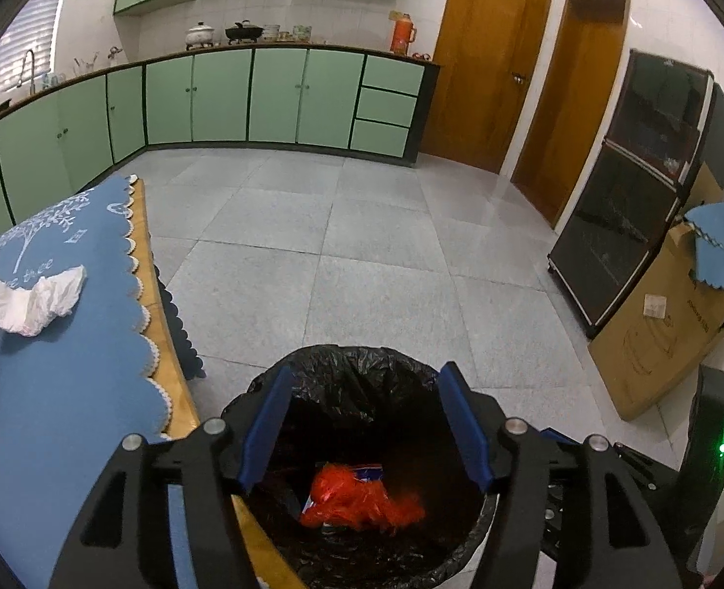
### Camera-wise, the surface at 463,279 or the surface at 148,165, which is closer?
Should be the surface at 463,279.

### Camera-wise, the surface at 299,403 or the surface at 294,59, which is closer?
Should be the surface at 299,403.

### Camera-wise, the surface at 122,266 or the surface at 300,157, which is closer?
Should be the surface at 122,266.

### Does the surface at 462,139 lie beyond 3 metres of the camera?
No

